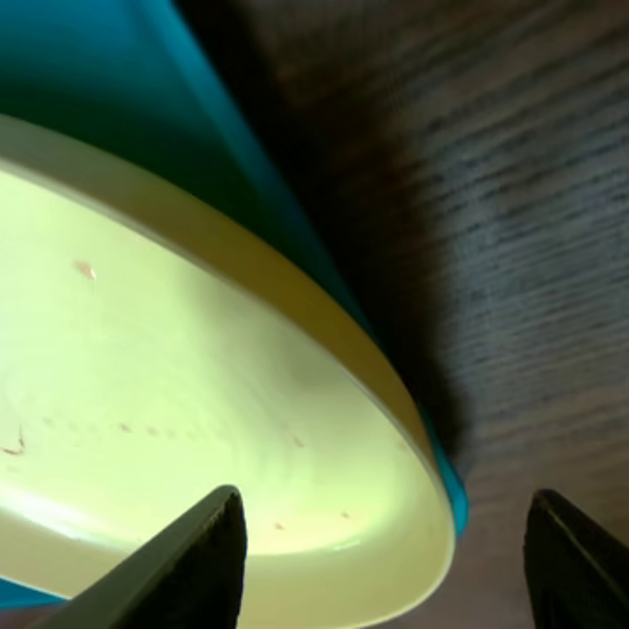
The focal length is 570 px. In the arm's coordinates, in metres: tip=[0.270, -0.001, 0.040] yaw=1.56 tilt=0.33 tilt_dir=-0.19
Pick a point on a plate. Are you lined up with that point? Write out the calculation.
Plate: at (91, 350)
Going straight down, the gripper lands at: (396, 320)
Gap right in the picture ≈ -0.070 m
Gap up in the picture ≈ -0.005 m
Picture right, in the arm's axes = (cos(yaw), sin(yaw)) = (cos(1.56), sin(1.56)) = (0.011, 1.000)
Picture up, in the arm's axes = (-sin(yaw), cos(yaw)) = (-1.000, 0.011)
Move = gap right * picture right + gap up * picture up = -0.070 * (0.011, 1.000) + (-0.005) * (-1.000, 0.011) = (0.004, -0.070) m
New position = tip + move = (0.270, -0.001) + (0.004, -0.070) = (0.274, -0.071) m
Distance to move = sqrt(0.004^2 + (-0.070)^2) = 0.070 m
Lined up (within 0.02 m)? 0.070 >= 0.02, so no
